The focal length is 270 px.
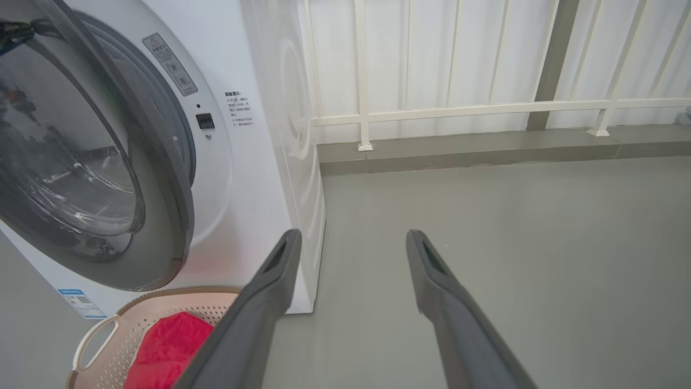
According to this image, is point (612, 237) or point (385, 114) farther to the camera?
point (385, 114)

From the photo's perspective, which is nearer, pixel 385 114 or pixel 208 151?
pixel 208 151

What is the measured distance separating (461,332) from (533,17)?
1.65 metres

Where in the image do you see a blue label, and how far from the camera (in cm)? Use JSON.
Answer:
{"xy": [80, 302], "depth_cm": 63.3}

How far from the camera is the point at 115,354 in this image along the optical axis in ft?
1.65

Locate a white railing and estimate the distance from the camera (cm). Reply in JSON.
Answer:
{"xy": [459, 108], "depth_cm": 128.1}

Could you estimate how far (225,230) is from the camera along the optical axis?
0.50 metres

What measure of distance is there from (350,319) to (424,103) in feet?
3.79

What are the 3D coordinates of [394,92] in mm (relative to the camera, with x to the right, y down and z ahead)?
(252, -621, 1323)

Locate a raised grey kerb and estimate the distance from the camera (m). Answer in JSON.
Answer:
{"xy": [486, 151], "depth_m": 1.247}

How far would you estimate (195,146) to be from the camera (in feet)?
1.41

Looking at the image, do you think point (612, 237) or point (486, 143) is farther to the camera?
point (486, 143)

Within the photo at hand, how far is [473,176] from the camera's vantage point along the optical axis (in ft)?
3.94

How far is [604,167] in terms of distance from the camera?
1.16 m

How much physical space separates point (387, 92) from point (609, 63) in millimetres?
1025

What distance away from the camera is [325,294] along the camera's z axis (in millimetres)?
712

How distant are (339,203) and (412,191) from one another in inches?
12.67

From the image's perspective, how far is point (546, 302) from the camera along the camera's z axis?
0.63 meters

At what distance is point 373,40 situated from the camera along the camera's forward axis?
120.6 cm

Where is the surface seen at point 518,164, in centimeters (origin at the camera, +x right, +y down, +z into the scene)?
(84.1, -24.9, 125.7)
